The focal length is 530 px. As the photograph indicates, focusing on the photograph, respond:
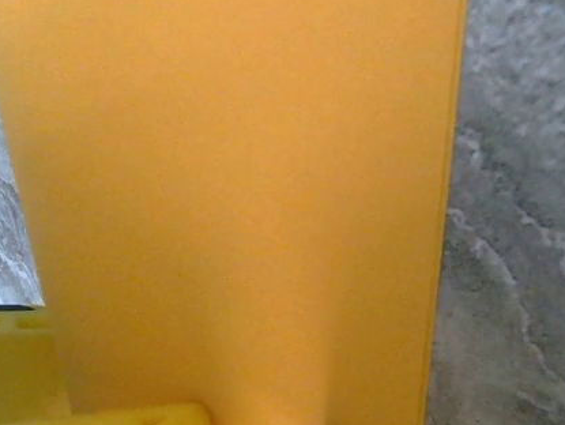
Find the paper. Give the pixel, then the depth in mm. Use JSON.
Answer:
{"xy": [225, 160], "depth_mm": 80}

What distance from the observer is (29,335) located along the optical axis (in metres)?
0.134

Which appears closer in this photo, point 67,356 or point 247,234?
point 247,234

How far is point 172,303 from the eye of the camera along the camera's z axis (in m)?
0.098

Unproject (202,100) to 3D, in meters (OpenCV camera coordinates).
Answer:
(-0.011, -0.016, 0.079)

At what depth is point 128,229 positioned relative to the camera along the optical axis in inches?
3.89

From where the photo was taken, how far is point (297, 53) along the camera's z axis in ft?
0.223

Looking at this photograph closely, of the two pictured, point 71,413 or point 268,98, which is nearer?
point 268,98

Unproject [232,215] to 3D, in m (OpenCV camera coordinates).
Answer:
(-0.008, 0.001, 0.083)

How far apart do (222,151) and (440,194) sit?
33 mm

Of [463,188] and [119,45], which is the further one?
[119,45]

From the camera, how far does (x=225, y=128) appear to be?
0.257ft

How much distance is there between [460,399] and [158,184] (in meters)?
0.058

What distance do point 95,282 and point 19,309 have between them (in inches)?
2.24

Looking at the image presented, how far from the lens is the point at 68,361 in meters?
0.125

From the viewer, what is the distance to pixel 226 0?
7.2 cm

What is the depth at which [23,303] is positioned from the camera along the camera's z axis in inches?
9.11

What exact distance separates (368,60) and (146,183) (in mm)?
46
